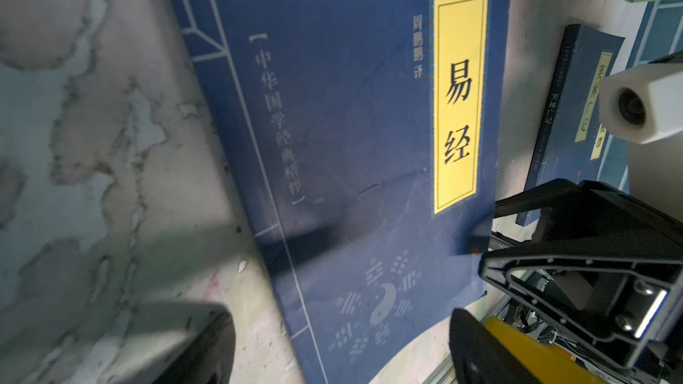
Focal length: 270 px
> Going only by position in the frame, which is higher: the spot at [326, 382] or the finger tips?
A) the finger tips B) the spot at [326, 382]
A) the finger tips
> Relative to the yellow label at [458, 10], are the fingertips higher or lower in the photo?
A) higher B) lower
B) lower
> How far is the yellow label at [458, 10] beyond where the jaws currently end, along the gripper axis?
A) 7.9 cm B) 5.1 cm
B) 5.1 cm
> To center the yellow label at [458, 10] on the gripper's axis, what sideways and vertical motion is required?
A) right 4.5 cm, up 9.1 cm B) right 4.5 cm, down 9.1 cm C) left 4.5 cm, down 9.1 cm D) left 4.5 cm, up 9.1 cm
A) right 4.5 cm, up 9.1 cm
